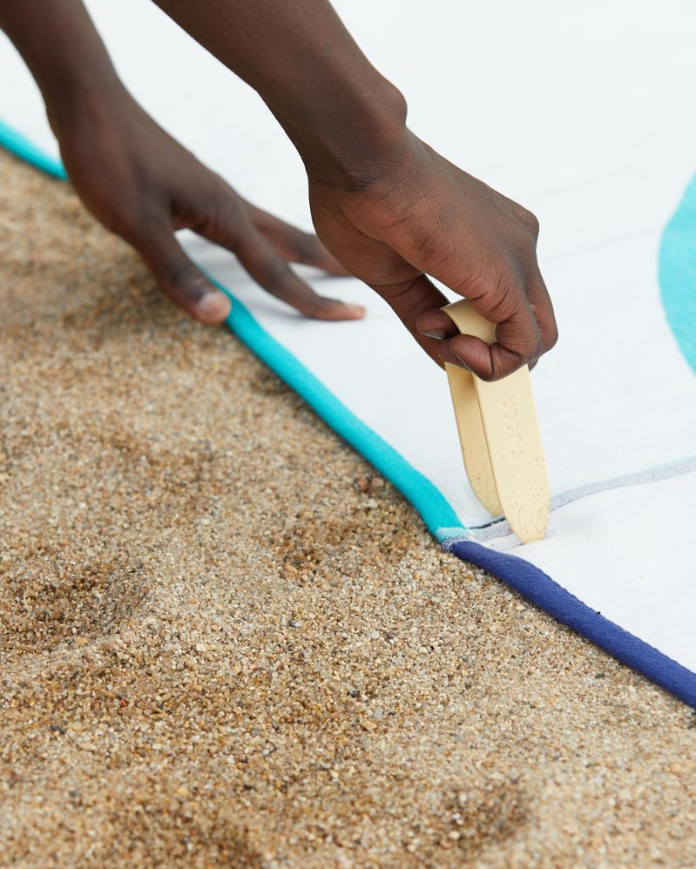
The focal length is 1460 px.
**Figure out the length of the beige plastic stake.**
about 13.0 cm

